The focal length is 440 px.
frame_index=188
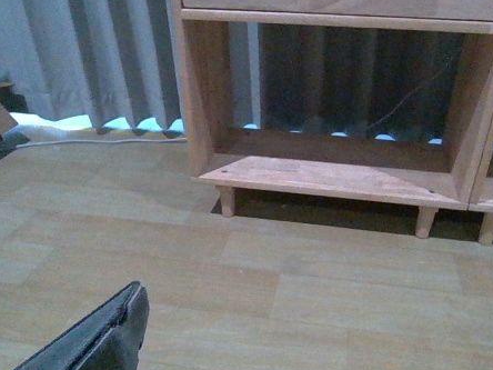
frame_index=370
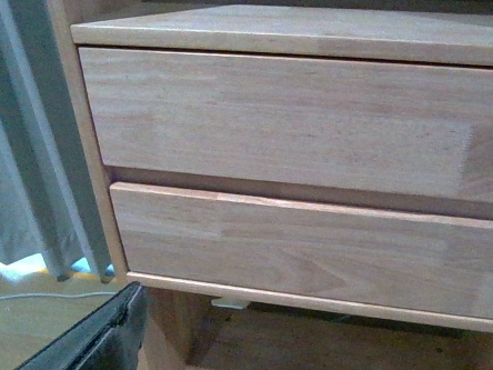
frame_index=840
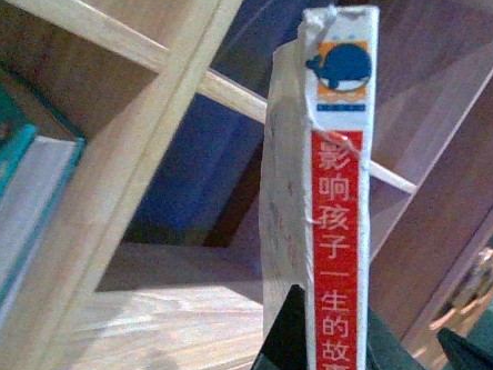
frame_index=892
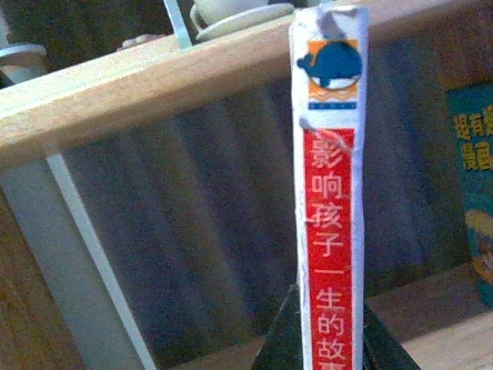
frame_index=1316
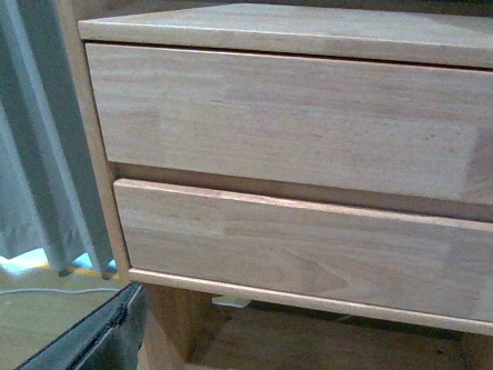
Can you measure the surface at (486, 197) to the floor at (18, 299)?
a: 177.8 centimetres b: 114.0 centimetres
b
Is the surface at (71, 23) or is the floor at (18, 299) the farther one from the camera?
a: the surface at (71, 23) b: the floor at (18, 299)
b
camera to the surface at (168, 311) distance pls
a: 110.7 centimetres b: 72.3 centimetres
b
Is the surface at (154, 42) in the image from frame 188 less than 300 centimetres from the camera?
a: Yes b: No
a
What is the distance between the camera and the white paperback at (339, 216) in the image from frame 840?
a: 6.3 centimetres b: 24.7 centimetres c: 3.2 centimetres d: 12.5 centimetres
a
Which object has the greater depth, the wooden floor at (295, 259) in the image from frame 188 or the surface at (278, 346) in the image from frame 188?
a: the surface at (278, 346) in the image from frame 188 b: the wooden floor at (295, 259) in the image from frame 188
b
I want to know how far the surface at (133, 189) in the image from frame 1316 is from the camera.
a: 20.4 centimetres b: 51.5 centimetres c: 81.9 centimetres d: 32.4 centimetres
b
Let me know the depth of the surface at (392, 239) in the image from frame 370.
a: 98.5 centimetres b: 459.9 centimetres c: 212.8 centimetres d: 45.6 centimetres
d
